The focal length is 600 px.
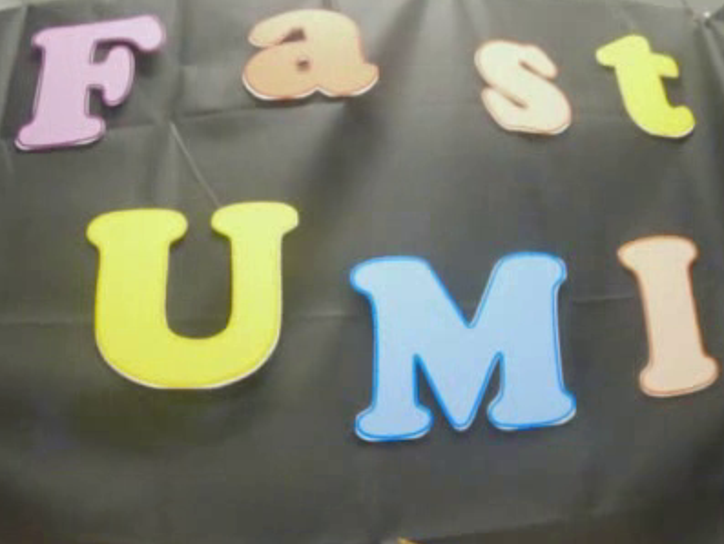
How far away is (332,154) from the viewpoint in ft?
3.422

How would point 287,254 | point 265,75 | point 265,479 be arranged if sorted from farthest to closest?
point 265,75, point 287,254, point 265,479

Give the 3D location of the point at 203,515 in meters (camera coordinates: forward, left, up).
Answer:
(0.801, 0.228, -0.427)

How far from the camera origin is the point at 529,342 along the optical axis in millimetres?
948

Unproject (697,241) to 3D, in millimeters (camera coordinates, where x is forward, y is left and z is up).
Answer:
(1060, -701, 75)

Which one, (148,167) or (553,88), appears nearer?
(148,167)

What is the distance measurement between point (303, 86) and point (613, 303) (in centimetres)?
74.0

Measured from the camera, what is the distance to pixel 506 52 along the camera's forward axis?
1182 mm

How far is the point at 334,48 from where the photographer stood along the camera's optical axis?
1.131 metres

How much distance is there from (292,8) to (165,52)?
0.310 meters

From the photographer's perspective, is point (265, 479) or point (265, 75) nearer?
point (265, 479)

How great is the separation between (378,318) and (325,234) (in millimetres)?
186

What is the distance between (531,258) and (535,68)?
0.505 m

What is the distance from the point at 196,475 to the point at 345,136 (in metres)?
0.721

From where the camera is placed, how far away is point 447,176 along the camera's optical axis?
1053 mm

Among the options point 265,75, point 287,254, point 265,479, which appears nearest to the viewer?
point 265,479

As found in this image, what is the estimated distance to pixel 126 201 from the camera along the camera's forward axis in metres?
0.977

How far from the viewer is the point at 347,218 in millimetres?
1002

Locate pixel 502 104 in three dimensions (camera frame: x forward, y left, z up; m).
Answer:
(1.126, -0.299, 0.380)

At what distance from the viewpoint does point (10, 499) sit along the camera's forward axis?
757 mm

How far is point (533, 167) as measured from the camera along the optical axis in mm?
1085

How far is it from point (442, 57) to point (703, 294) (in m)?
0.754
